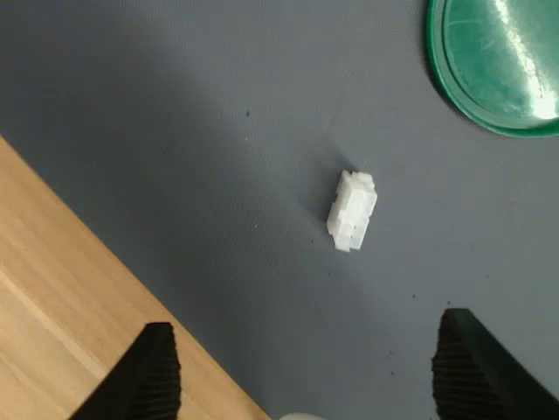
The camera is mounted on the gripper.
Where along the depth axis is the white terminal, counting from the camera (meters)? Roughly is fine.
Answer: About 0.20 m.
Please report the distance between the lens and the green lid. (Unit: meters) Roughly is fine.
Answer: About 0.20 m.
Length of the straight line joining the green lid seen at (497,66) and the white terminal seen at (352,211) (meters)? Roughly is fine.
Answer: About 0.07 m.
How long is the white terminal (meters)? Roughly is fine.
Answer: About 0.03 m.
